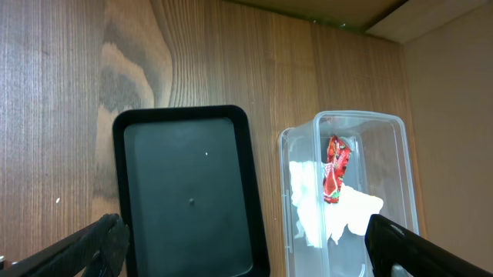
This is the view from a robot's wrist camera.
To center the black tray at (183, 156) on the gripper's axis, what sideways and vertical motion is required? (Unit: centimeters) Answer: left: 9.5 cm, down: 11.8 cm
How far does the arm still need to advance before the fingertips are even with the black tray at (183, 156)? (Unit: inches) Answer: 10.1 in
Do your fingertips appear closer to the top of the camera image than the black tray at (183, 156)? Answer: no
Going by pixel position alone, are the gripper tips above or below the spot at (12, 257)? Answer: above
